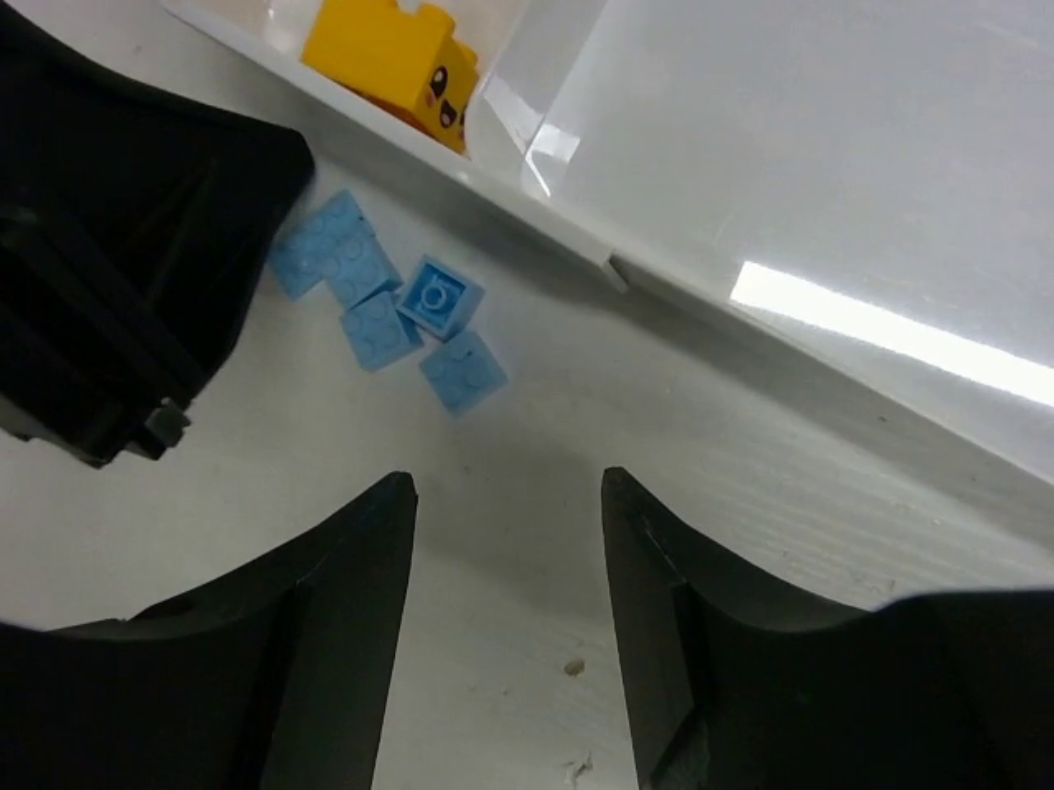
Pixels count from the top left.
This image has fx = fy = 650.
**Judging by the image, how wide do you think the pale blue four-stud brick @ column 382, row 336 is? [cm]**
1.6 centimetres.

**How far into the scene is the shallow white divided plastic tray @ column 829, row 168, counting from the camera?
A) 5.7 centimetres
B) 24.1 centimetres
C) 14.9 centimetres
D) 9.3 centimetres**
C

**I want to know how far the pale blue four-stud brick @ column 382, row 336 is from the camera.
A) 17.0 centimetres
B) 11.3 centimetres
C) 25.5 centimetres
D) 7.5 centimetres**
A

